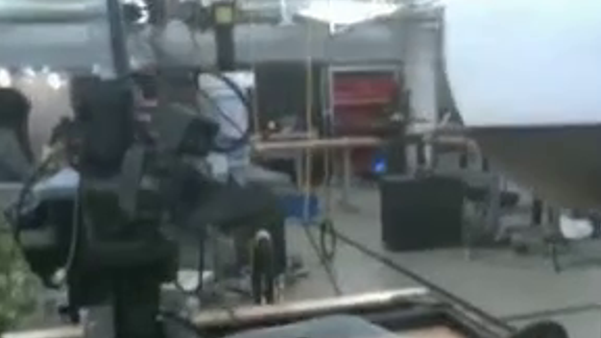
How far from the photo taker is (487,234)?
16.289ft

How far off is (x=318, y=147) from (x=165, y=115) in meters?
4.047

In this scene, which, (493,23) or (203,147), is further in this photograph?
(203,147)

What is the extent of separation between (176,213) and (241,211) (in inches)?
2.25

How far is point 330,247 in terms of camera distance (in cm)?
460.9

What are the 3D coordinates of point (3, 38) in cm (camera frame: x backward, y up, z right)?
(-425.0, 76.4, -176.9)

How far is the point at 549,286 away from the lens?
3.902 metres

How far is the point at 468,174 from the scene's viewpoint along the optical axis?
4.950 meters

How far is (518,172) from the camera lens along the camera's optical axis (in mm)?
365

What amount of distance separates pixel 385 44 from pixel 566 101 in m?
4.516

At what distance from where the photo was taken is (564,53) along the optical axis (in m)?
0.320

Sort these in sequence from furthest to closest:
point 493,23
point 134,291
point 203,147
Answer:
point 134,291, point 203,147, point 493,23

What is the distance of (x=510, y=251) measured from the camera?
4804 millimetres

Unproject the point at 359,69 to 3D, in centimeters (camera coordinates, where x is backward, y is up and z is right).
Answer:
(-472.2, 66.1, 41.1)

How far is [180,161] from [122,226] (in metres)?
0.128

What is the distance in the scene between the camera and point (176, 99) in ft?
2.239

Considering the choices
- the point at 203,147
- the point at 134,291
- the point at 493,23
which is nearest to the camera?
the point at 493,23

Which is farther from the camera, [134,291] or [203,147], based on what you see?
[134,291]

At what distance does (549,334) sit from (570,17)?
0.459 meters

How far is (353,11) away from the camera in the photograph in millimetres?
4695

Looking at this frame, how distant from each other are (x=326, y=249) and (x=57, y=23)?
7.133 ft

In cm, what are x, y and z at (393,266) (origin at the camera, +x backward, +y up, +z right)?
(-462.1, -67.1, 64.3)
